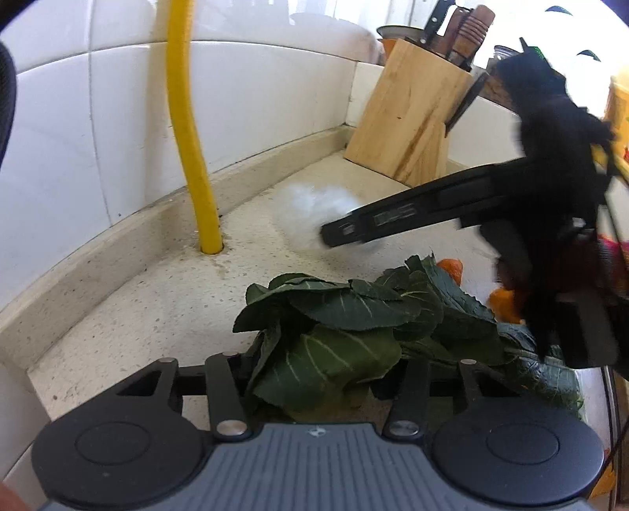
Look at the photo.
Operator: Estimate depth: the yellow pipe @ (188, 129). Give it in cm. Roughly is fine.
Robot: about 18 cm
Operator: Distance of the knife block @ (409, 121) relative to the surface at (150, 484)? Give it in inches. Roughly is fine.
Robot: about 17 in
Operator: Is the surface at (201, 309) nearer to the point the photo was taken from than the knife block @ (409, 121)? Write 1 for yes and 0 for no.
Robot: 1
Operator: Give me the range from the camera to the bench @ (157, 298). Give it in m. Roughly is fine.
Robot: about 0.19 m
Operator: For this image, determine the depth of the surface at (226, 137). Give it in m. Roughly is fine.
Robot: about 0.25 m
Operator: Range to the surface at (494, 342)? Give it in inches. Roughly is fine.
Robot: about 6 in
